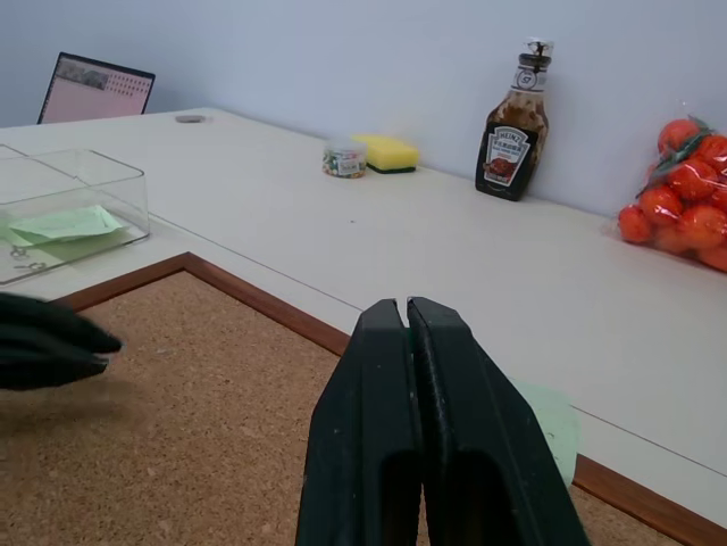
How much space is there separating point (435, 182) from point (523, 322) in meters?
0.34

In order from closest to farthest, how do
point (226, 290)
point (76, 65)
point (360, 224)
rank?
point (226, 290) < point (360, 224) < point (76, 65)

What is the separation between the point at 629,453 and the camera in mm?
228

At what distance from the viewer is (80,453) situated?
0.18 metres

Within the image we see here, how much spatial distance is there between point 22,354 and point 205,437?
0.08 meters

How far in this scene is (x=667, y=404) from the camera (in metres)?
0.27

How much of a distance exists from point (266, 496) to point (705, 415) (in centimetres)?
25.5

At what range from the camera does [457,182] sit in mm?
635

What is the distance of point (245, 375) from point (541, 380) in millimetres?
175

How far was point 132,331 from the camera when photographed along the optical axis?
0.828 ft

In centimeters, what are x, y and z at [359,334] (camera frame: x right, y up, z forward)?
(0.0, -1.0, 7.7)

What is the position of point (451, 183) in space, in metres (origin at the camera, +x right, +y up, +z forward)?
(0.131, 0.126, 0.627)

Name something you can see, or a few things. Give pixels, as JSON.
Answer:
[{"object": "pale green note", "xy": [549, 418]}]

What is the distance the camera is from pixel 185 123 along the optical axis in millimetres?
767

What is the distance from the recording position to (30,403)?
201 mm

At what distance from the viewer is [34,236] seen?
1.035 ft

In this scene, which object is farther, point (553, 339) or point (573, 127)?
point (573, 127)

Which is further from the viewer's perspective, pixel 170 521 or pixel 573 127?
pixel 573 127
